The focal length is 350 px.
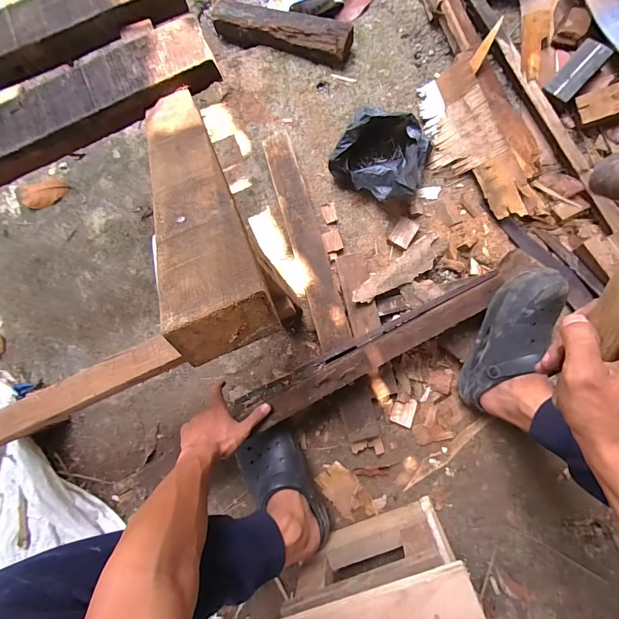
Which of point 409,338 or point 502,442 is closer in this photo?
point 409,338

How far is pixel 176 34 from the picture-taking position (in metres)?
0.40

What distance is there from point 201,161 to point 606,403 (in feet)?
1.19

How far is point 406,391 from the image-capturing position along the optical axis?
2.258 feet

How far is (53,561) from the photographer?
0.30 m

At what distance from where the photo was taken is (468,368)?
2.084ft

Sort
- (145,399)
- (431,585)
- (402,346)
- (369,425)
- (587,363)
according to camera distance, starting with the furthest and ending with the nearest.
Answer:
1. (145,399)
2. (369,425)
3. (402,346)
4. (431,585)
5. (587,363)

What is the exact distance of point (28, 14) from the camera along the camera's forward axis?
42.7cm

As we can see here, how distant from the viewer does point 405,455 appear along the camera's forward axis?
0.68 m

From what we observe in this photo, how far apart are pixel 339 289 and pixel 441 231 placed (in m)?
0.24

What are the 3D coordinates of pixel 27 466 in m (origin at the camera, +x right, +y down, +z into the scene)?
(-0.543, 0.302, 0.669)

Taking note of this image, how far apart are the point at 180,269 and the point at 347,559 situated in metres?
0.64

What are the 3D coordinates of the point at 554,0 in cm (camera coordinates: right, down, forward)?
(49.6, -62.6, 70.6)

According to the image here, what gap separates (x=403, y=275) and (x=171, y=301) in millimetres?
544

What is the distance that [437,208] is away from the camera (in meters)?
0.70

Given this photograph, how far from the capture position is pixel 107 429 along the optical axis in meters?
0.71

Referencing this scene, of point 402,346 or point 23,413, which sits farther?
point 402,346

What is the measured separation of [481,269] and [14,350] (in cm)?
97.7

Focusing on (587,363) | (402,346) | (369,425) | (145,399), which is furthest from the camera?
(145,399)

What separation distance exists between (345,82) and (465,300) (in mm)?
533

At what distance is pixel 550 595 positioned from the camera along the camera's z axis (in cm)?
62.5

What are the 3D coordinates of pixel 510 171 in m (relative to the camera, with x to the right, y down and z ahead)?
(0.377, -0.259, 0.654)

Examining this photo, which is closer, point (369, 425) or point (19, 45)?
point (19, 45)
